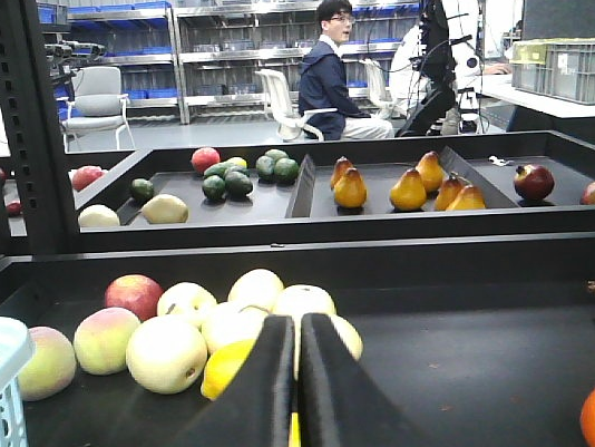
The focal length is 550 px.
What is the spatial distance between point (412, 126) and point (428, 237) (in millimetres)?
1649

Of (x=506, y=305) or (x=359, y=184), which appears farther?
(x=359, y=184)

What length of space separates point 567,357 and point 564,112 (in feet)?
5.039

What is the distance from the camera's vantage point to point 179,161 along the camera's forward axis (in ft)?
5.262

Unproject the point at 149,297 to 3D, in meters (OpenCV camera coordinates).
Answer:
(-0.196, 0.098, 0.731)

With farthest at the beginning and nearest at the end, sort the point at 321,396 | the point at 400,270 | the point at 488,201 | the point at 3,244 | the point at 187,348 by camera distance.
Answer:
the point at 488,201
the point at 3,244
the point at 400,270
the point at 187,348
the point at 321,396

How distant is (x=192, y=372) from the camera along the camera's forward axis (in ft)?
1.997

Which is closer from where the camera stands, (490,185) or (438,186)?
(490,185)

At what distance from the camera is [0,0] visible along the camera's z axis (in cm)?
74.2

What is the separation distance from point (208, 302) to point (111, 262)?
0.686 ft

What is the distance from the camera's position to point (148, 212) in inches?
42.84

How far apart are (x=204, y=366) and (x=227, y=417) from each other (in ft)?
1.944

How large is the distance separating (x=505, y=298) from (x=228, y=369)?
0.433m

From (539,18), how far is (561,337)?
268.6 cm

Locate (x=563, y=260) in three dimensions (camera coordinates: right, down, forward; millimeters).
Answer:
(390, 54, 820)

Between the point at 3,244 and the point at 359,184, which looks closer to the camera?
the point at 3,244

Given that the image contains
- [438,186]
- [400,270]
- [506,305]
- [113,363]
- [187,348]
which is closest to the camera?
[187,348]

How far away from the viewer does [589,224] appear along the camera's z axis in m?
0.919

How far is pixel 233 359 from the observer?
57.0 centimetres

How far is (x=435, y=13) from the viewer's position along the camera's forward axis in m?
2.300

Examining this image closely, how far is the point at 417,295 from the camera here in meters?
0.812

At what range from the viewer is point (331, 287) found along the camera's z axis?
84.0 centimetres

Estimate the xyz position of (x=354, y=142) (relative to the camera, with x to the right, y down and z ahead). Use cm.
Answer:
(16.4, -23.5, 158.9)
